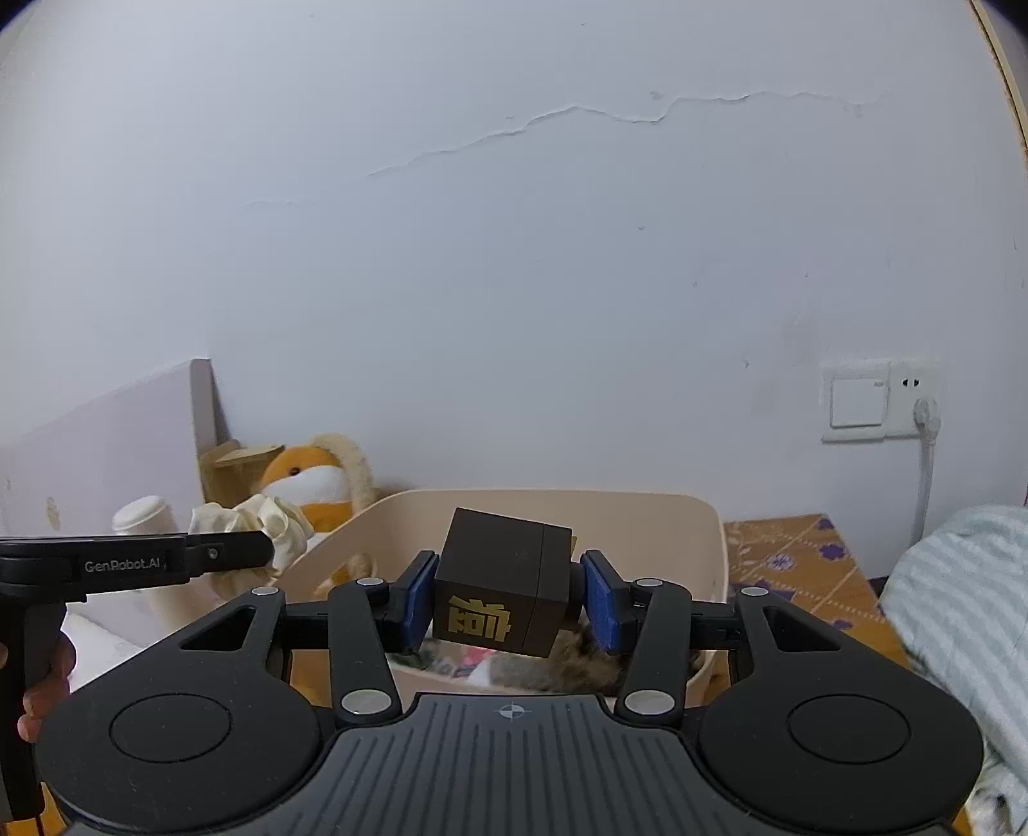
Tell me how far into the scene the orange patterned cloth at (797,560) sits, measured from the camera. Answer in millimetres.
413 millimetres
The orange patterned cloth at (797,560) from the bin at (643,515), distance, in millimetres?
201 millimetres
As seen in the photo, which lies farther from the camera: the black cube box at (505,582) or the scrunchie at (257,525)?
the scrunchie
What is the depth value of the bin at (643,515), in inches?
14.2 inches
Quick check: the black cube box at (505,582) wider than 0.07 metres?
no
